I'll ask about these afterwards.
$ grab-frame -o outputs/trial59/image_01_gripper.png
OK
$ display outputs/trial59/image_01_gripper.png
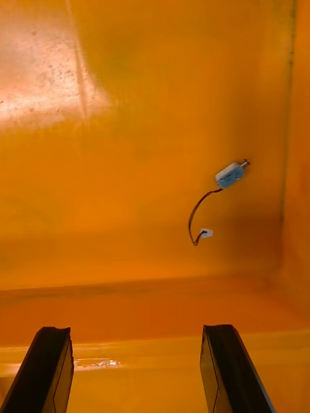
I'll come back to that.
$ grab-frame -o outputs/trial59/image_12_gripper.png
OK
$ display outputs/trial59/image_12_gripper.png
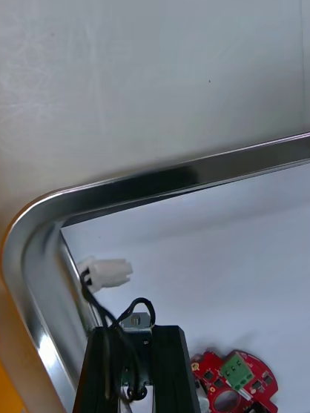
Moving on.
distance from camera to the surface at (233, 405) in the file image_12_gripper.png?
20.9 cm
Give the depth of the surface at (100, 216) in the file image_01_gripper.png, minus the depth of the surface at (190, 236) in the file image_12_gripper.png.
8.3 cm
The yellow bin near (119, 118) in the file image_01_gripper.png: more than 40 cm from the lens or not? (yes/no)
No
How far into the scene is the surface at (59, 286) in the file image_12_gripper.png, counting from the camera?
15.7 cm
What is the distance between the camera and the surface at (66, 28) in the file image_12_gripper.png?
12.2 cm
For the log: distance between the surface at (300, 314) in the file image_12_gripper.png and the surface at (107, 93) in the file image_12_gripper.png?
17.9 cm
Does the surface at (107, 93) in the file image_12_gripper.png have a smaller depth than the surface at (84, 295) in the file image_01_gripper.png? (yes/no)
Yes
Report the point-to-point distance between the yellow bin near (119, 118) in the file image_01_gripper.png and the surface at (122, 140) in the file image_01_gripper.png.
1.7 cm
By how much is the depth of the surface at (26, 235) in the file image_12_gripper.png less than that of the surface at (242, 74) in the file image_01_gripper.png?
8.6 cm
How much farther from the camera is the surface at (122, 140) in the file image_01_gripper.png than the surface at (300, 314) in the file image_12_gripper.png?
3.0 cm
